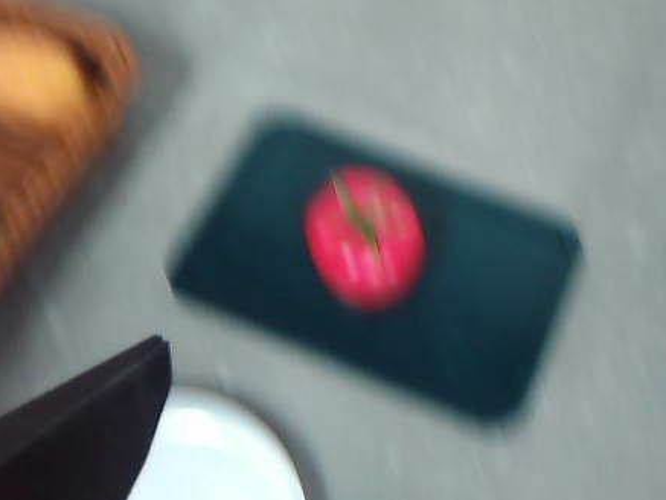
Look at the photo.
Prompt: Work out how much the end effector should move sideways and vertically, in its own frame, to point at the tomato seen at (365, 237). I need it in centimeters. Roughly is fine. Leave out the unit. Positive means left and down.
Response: [4, 11]

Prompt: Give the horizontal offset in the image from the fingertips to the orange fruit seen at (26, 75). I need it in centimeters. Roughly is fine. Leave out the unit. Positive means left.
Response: 26

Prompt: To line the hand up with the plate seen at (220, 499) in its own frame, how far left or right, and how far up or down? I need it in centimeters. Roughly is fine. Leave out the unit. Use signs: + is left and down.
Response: [13, 26]

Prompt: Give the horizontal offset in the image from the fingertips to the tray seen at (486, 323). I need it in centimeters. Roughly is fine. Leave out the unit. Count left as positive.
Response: -5

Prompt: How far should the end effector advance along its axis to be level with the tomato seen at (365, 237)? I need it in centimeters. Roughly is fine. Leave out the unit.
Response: 29

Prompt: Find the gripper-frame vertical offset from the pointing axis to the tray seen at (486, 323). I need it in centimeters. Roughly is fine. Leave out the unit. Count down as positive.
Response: 19

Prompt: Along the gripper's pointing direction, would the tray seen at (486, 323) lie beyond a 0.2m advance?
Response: Yes

